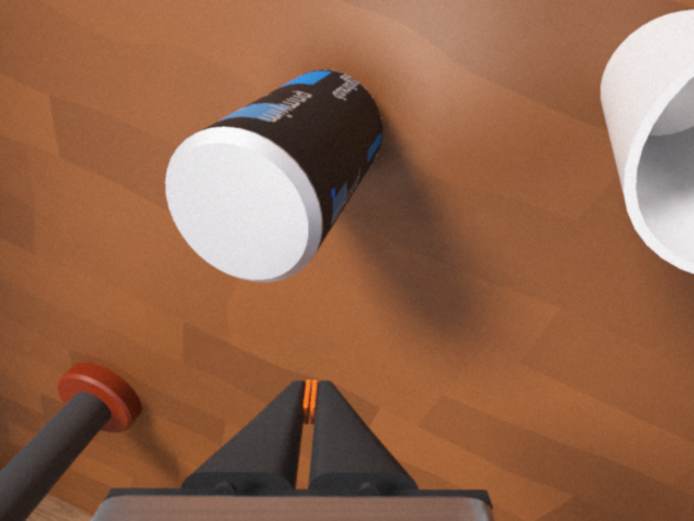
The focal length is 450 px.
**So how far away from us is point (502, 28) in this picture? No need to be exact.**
That's 9 inches.

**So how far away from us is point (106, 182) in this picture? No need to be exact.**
That's 14 inches.

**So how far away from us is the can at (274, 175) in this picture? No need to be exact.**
That's 6 inches.

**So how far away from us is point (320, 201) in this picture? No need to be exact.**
That's 7 inches.

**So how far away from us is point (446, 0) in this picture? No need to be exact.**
That's 9 inches.

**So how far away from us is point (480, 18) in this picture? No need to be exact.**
That's 9 inches.

